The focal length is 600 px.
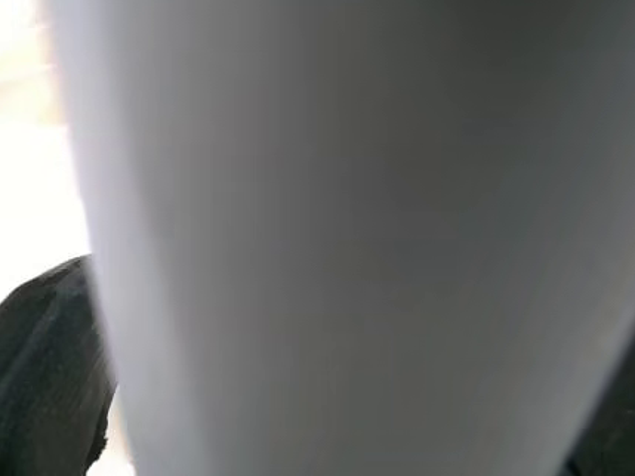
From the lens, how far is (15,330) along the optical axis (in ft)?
0.22

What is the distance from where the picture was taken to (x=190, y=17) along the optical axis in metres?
0.04

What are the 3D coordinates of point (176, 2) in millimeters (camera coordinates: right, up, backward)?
(-11, 18, -44)

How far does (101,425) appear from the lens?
0.08 m

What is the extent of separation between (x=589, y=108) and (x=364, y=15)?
0.02 metres

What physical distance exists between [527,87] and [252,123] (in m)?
0.02

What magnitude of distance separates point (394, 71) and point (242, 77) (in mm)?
10

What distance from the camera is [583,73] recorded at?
0.04 meters

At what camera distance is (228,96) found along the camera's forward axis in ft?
0.14

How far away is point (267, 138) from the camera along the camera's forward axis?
1.64 inches

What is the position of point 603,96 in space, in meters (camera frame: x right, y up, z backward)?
(0.019, 0.010, -0.041)

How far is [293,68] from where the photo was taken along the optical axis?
0.04m

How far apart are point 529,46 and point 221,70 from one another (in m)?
0.02

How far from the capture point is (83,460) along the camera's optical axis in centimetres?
7.5

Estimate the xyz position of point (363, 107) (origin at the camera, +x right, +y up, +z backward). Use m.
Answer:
(0.003, 0.009, -0.040)

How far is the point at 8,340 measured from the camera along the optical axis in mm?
65

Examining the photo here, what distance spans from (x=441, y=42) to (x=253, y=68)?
1.2 centimetres
